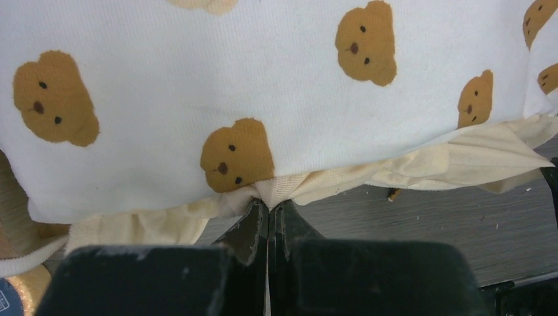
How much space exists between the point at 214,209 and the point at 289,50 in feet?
0.306

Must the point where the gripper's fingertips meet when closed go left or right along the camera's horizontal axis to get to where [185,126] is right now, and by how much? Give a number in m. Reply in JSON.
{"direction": "left", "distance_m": 0.040}

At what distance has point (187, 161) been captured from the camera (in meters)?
0.139

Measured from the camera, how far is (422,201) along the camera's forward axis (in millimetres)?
411

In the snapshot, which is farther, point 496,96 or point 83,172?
point 496,96

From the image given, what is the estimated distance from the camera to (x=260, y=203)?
120 mm

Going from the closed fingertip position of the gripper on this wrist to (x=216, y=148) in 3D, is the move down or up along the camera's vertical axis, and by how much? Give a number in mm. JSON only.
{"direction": "up", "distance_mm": 23}

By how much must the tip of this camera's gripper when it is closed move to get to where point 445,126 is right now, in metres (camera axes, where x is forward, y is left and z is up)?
(0.015, -0.100, 0.037)

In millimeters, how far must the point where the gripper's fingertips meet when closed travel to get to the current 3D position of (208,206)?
39

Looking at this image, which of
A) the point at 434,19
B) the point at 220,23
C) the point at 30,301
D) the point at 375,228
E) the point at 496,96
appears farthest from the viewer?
the point at 375,228

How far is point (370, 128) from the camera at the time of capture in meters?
0.150

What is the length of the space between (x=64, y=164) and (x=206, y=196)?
67 mm

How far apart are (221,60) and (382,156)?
0.328 feet

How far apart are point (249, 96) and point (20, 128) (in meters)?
0.101

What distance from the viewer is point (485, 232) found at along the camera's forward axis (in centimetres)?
45.1

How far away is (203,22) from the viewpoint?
0.119m

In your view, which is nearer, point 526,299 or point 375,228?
point 375,228

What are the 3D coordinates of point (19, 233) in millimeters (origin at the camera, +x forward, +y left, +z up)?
(152, 140, -40)

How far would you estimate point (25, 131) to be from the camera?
12.3 cm

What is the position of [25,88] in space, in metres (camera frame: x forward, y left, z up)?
(0.118, 0.106, 0.029)

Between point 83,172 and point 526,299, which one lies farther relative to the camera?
point 526,299

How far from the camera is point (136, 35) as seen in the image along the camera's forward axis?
0.117m

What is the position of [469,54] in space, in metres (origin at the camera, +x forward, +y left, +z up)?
(0.158, -0.107, 0.058)

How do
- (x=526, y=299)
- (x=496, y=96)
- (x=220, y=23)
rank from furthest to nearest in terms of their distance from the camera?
(x=526, y=299), (x=496, y=96), (x=220, y=23)

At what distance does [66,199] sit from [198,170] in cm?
6.5

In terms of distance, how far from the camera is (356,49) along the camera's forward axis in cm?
13.6
